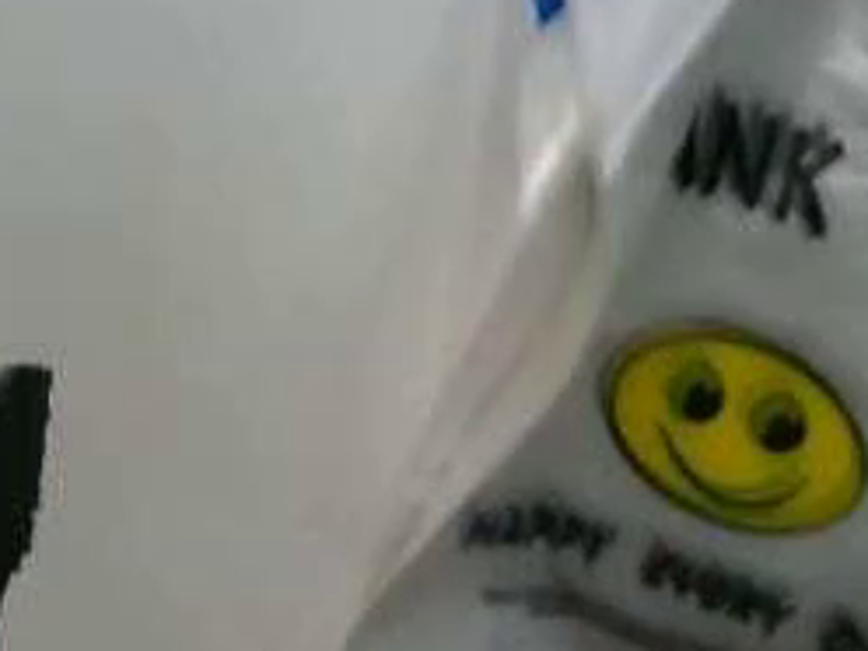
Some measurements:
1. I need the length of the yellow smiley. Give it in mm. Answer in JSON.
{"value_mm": 114}
